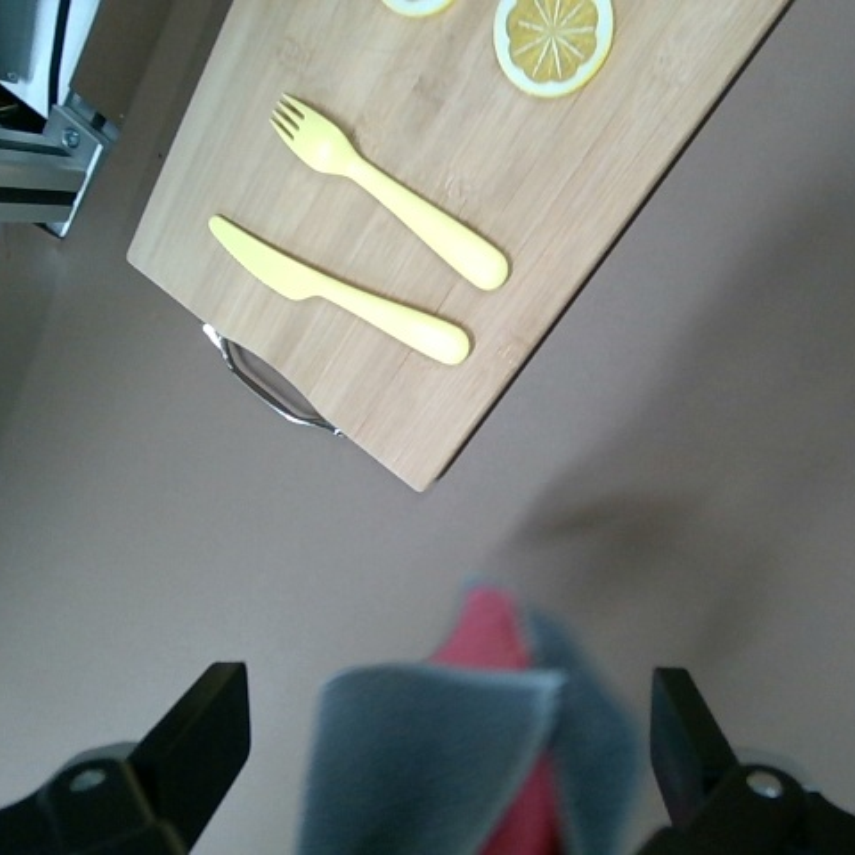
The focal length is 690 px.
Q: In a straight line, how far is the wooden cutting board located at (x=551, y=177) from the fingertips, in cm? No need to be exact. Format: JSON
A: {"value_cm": 27}
